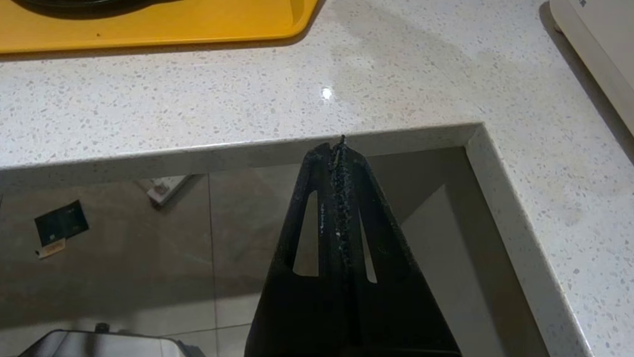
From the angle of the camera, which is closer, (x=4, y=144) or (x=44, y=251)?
(x=4, y=144)

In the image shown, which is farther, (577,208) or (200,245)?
(200,245)

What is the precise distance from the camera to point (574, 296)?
0.28m

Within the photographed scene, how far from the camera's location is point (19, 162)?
0.912 feet

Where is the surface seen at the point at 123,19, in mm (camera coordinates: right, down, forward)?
(-175, -144, 354)

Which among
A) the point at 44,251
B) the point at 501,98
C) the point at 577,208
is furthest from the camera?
the point at 44,251

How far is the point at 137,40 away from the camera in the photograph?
33.4 centimetres

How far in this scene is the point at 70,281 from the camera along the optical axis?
3.198ft

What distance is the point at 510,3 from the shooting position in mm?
420

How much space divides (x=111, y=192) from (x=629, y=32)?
1148mm

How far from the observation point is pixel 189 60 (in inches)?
13.30

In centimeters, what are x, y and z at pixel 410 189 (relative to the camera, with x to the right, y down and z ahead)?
(11.5, 1.3, 50.9)

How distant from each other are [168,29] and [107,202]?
0.89 m

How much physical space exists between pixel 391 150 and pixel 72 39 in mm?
291

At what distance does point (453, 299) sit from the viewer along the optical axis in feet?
1.52

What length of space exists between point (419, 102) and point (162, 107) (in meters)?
0.21

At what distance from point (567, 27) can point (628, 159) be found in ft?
0.41

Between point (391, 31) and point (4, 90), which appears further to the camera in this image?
point (391, 31)

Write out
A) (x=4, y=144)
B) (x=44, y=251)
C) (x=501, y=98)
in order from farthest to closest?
1. (x=44, y=251)
2. (x=501, y=98)
3. (x=4, y=144)

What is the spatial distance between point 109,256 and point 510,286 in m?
0.97

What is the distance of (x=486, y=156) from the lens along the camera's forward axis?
0.34m

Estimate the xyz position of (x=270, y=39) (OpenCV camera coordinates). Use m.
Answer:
(-0.041, -0.122, 0.353)

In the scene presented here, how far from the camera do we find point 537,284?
303 mm
